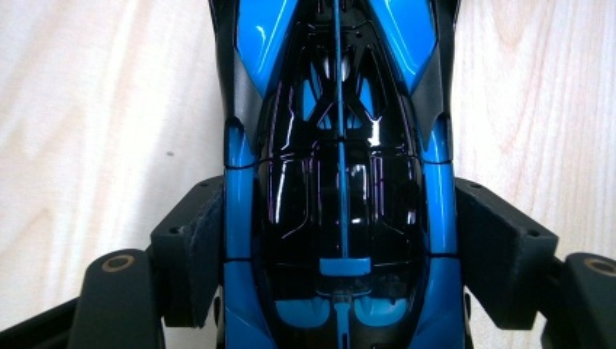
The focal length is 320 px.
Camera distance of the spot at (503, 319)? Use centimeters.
Around 6.5 cm
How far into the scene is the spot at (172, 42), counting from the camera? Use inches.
Around 5.2 in
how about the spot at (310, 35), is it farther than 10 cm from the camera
No
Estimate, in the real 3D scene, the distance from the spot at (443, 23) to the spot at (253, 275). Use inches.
Around 3.0 in
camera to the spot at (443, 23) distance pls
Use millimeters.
Around 76 mm
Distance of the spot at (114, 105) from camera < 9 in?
Yes
